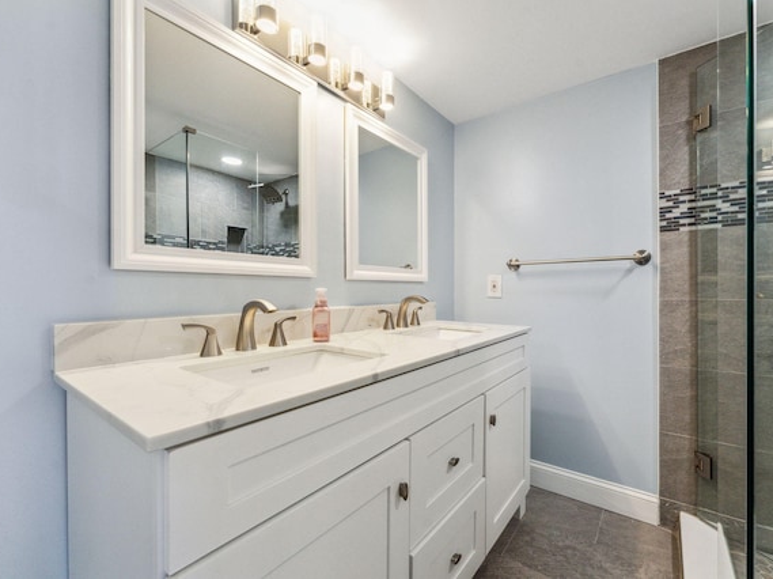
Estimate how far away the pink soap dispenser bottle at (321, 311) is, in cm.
114.5
